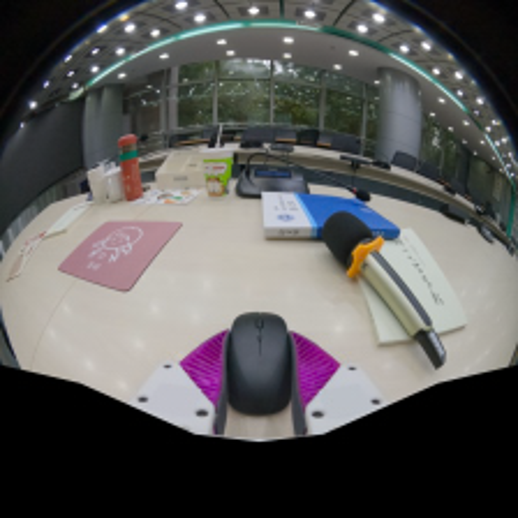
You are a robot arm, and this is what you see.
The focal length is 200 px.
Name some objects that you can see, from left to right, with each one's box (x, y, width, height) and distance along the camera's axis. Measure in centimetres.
- pink mouse pad: [60, 222, 123, 69]; 30.9 cm
- red bottle: [118, 134, 25, 67]; 44.5 cm
- black office chair: [240, 127, 35, 16]; 225.7 cm
- blue and white book: [261, 192, 139, 48]; 39.1 cm
- black office chair: [275, 127, 21, 16]; 385.8 cm
- black office chair: [296, 130, 23, 18]; 241.6 cm
- microphone with black foam: [321, 213, 125, 155]; 26.4 cm
- black office chair: [331, 134, 30, 21]; 261.5 cm
- black office chair: [391, 150, 28, 21]; 242.6 cm

